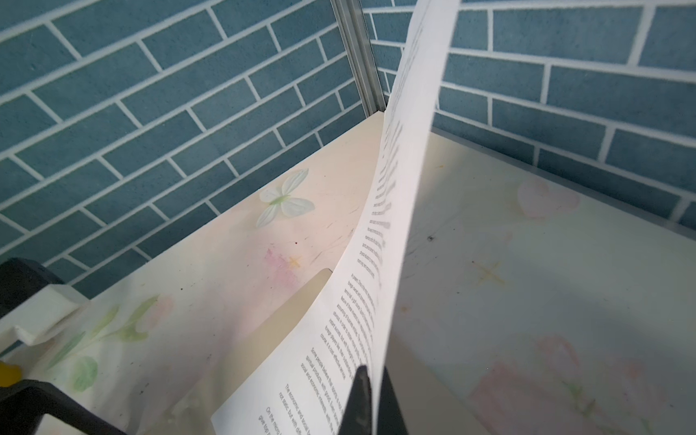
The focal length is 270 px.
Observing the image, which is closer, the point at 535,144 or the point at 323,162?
the point at 535,144

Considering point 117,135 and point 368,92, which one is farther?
point 368,92

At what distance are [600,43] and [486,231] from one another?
0.16 meters

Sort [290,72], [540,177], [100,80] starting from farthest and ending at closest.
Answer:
[290,72]
[100,80]
[540,177]

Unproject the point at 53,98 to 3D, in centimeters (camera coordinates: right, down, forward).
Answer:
(-33.6, -12.8, 34.2)

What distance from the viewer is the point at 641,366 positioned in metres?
0.15

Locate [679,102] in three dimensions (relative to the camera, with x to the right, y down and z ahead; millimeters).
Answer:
(227, -74, 172)

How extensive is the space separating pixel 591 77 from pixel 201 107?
455 millimetres

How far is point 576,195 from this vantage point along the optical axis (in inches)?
9.28

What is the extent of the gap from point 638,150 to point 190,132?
1.689ft

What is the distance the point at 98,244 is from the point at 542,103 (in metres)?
0.60

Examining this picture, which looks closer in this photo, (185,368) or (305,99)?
(185,368)

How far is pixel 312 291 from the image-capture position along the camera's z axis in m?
0.27

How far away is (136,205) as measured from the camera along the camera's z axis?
430mm

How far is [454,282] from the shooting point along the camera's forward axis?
0.23 meters

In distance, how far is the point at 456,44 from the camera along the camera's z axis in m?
0.31

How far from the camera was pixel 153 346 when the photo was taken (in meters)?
0.30

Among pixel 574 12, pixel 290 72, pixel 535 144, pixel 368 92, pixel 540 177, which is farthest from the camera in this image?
pixel 368 92

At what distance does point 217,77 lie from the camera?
40.2 cm

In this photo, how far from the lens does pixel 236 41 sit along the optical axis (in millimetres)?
394

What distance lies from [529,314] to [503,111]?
8.51 inches

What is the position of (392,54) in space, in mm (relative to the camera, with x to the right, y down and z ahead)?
(70, -235, 423)

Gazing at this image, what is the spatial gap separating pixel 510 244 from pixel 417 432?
157 millimetres
